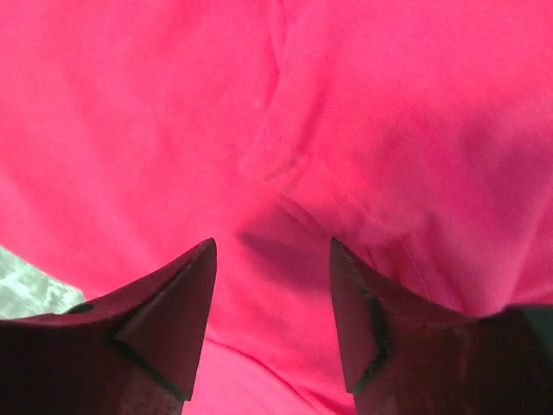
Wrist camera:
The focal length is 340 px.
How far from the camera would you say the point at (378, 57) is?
12.6 cm
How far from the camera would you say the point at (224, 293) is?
18.4 cm
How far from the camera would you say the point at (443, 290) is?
15.6 cm
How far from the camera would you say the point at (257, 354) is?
19.8 cm
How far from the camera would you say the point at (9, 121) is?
16.8 cm
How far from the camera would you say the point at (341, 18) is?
12.4 cm
